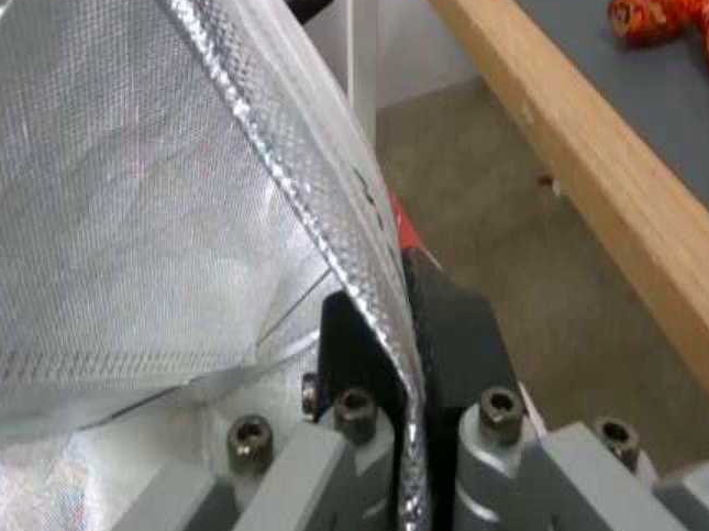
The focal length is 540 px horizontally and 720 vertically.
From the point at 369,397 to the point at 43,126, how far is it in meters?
0.088

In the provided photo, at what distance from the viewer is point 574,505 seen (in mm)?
73

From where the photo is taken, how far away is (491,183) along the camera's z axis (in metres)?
1.360

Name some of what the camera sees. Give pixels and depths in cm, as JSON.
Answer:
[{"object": "bag", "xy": [97, 190], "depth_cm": 13.7}]

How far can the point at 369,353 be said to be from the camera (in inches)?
4.18

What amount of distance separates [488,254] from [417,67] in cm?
54.8

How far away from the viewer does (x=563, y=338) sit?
1.090m

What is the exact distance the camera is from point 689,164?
0.251m

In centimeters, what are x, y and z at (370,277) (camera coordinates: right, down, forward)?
(0.3, 0.2, 9.7)

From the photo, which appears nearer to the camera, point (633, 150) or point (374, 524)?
point (374, 524)

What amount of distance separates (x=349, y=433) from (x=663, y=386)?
1.099 meters

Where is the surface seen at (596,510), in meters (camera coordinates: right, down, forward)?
(0.031, 0.024, 0.069)

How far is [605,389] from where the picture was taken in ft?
3.345

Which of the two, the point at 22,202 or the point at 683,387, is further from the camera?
the point at 683,387

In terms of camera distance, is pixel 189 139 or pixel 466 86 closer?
pixel 189 139

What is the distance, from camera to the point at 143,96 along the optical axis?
12.8 cm

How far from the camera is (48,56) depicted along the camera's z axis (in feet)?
0.369

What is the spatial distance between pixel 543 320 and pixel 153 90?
109.0 cm
